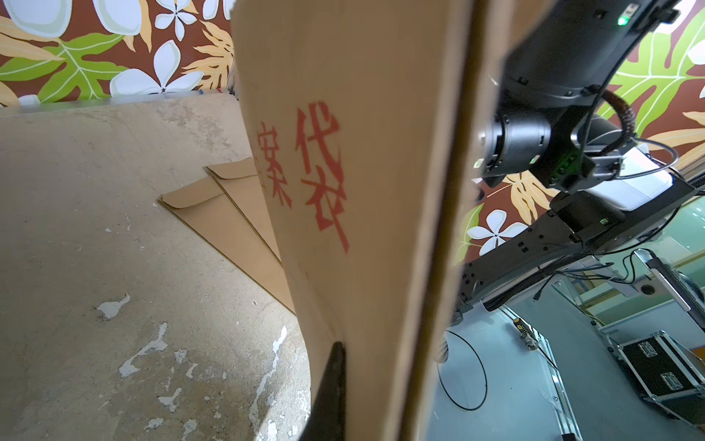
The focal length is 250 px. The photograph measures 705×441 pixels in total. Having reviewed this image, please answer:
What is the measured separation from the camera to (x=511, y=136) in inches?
6.81

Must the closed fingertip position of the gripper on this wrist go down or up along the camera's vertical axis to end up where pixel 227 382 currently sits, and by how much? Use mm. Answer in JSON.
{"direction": "down", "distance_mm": 149}

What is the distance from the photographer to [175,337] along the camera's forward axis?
1.038 feet

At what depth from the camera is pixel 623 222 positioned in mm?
331

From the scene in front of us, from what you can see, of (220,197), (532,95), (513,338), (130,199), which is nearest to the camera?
(532,95)

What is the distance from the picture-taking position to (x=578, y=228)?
0.37 metres

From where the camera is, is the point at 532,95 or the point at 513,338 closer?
the point at 532,95

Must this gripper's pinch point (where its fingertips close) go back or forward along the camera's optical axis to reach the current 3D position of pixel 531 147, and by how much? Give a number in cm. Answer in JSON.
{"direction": "forward", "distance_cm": 8.8}

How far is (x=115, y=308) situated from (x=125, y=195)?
17.6 cm

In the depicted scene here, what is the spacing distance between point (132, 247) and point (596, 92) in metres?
0.52

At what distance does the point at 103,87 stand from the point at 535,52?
2.353ft

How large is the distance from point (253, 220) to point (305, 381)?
0.927ft

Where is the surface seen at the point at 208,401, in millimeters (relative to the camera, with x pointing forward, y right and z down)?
(297, -170, 208)

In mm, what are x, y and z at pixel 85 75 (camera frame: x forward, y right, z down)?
(460, -494, -246)

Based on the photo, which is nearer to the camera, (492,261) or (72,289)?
(72,289)

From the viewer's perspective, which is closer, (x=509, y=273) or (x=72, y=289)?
(x=72, y=289)

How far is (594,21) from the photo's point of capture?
0.419 feet

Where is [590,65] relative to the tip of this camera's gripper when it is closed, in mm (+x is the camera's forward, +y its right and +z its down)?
(47, 138, -132)

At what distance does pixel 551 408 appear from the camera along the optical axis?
2.078ft

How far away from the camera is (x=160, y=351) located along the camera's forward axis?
301 millimetres

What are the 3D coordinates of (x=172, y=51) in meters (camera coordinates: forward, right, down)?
(0.570, -0.410, -0.358)

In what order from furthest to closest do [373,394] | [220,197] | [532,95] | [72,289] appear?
[220,197]
[72,289]
[532,95]
[373,394]

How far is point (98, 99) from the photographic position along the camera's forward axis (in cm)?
48.9

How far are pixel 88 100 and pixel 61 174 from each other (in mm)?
208

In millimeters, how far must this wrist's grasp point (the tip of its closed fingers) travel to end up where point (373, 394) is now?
27

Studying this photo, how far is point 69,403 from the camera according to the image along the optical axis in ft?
0.79

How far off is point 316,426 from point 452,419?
1.798 ft
